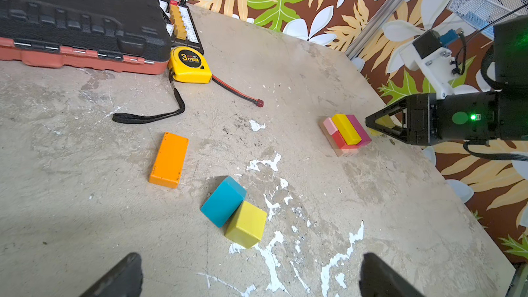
Suppose the image is rotated so its left edge becomes the top edge. Would the yellow cube located at [244, 230] be above or below the yellow brick located at [352, 138]?
Above.
Relative to the yellow brick located at [352, 138], is the camera's pointing error a leftward one?
Yes.
If the image is revealed gradually from the bottom up, which of the yellow brick located at [352, 138] or the yellow cube located at [244, 230] appears first?
The yellow cube.
